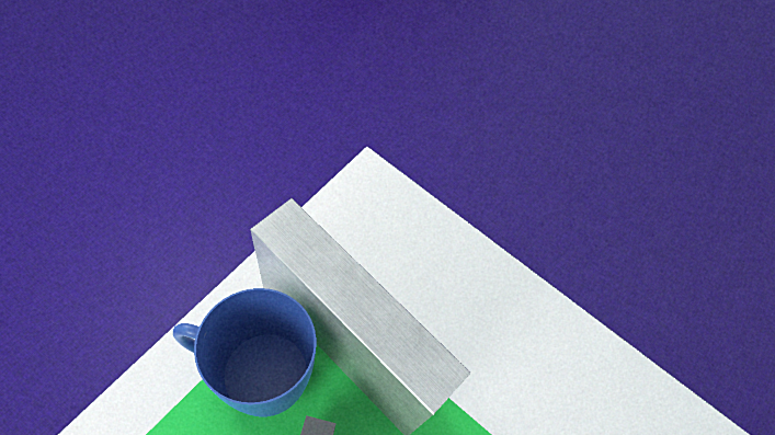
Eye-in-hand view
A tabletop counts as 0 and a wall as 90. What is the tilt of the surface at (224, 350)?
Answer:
about 84 deg
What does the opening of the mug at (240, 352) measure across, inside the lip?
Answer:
about 8.5 cm
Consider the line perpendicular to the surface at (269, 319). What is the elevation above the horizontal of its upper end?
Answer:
about 5 deg
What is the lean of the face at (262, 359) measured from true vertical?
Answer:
about 90 deg
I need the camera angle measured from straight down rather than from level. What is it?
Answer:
about 29 deg
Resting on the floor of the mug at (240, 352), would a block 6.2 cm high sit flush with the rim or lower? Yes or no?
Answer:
yes
